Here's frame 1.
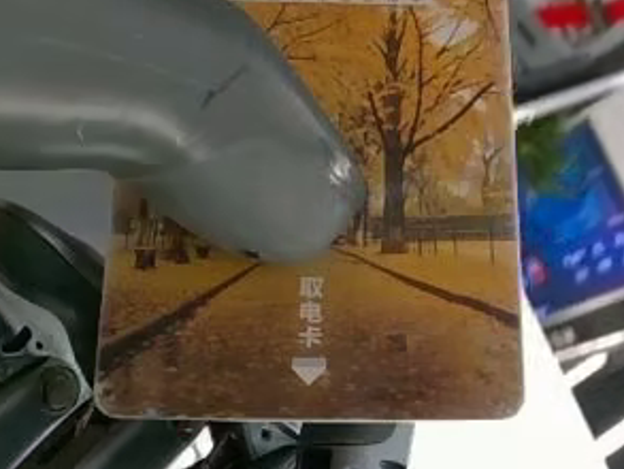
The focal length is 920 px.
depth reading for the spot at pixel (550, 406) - 3.7 metres
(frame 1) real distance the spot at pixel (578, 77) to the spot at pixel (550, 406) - 2.5 metres
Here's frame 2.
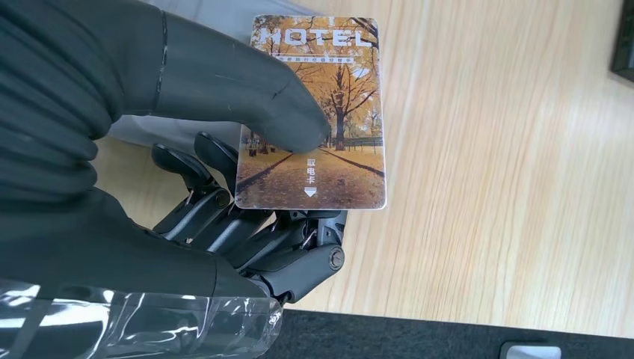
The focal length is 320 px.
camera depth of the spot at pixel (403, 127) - 0.2 metres
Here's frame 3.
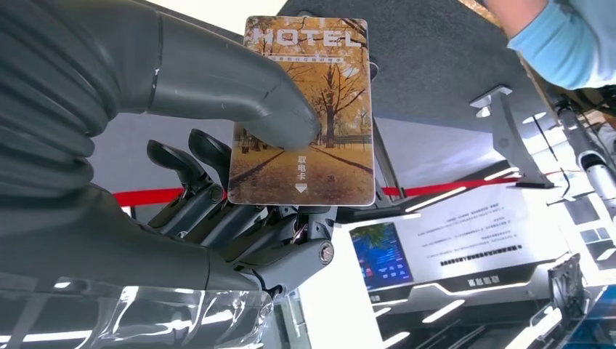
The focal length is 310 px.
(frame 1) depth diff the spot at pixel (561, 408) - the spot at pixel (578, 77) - 2.3 metres
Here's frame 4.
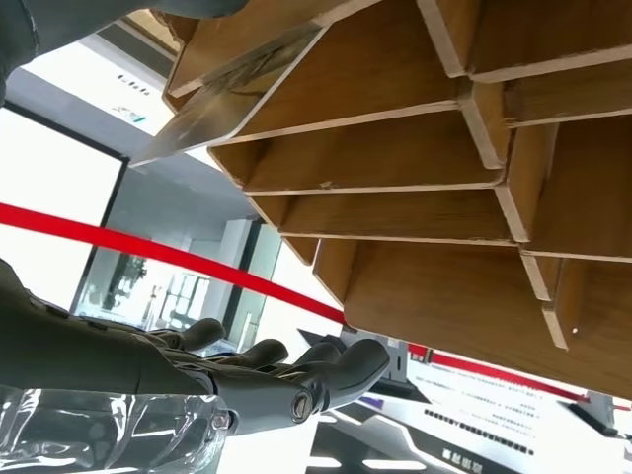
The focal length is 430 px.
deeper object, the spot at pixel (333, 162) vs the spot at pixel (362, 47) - the spot at pixel (333, 162)
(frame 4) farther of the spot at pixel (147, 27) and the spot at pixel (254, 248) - the spot at pixel (254, 248)
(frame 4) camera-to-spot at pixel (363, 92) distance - 0.1 metres
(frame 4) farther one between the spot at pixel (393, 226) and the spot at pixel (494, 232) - the spot at pixel (393, 226)
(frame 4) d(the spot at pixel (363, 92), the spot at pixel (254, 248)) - 3.8 metres
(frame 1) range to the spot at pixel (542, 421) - 3.6 metres
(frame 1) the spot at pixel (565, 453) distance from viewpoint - 3.6 metres
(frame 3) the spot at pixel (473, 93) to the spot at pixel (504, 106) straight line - 0.4 metres
